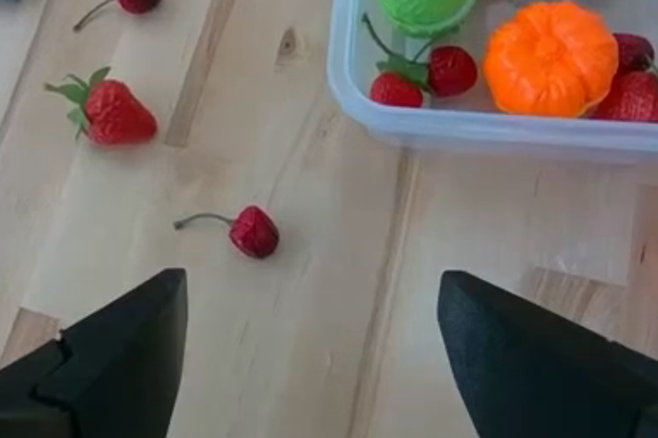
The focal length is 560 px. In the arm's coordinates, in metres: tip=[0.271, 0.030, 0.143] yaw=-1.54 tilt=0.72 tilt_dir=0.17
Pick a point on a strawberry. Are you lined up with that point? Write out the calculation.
Strawberry: pixel (110, 112)
Spot straight below the gripper: (327, 357)
Gap right in the image ≈ -0.099 m
Gap up in the image ≈ 0.111 m
Image right, in the arm's axes = (cos(yaw), sin(yaw)) = (cos(-1.54), sin(-1.54)) = (0.031, -1.000)
Image up, in the arm's axes = (-sin(yaw), cos(yaw)) = (1.000, 0.031)
Move = gap right · image right + gap up · image up = -0.099 · (0.031, -1.000) + 0.111 · (1.000, 0.031) = (0.108, 0.102) m
Goal = tip + move = (0.271, 0.030) + (0.108, 0.102) = (0.379, 0.132) m
Length of the move = √(0.108² + 0.102²) = 0.149 m
Lined up (within 0.02 m)? 0.149 ≥ 0.02, so no
